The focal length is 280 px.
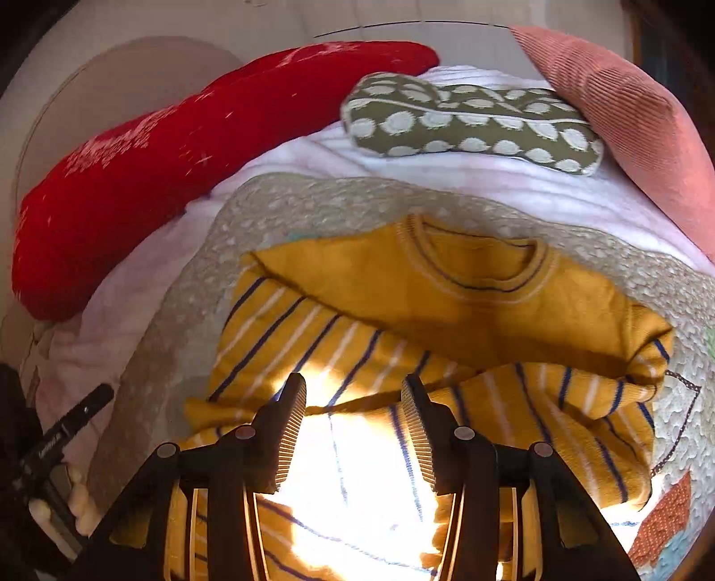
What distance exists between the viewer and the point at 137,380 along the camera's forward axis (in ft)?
0.821

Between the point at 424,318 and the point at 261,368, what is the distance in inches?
5.35

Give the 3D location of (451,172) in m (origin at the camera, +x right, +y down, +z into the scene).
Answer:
(0.128, -0.175, 0.308)

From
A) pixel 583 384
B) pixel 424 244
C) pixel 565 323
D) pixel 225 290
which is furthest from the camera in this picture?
pixel 225 290

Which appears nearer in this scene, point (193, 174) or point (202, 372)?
point (202, 372)

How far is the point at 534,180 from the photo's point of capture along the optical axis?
0.910ft

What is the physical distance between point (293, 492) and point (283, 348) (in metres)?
0.114

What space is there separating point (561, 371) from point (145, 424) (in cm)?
39.4

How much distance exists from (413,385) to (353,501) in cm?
11.1

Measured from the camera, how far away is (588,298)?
16.2 centimetres

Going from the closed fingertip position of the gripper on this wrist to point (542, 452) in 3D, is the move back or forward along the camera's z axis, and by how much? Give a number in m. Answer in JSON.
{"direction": "back", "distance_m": 0.069}

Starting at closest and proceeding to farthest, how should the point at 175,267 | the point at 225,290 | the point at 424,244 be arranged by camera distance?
the point at 424,244 < the point at 225,290 < the point at 175,267

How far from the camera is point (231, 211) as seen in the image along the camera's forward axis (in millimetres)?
348

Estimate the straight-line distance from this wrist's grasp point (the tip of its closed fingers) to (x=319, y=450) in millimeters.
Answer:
75

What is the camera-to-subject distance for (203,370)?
0.241 metres

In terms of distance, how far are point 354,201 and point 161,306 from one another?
0.905 ft

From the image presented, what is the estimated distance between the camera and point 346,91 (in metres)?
0.452

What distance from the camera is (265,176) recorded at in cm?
35.6

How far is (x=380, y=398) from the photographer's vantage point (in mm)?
181

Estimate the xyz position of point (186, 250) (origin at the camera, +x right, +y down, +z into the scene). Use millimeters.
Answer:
(-263, -91, 372)

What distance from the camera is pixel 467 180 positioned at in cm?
29.4

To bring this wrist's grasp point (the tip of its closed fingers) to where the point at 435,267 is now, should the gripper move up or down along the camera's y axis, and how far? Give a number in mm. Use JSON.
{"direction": "up", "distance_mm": 70}

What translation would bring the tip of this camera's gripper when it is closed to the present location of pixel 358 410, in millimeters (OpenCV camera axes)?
(3, 34, 49)

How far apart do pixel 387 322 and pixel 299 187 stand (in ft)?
0.755

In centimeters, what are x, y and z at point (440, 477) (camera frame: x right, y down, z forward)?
(2.4, 4.6, 6.2)

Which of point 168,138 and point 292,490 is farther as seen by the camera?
point 168,138

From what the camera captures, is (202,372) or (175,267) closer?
(202,372)
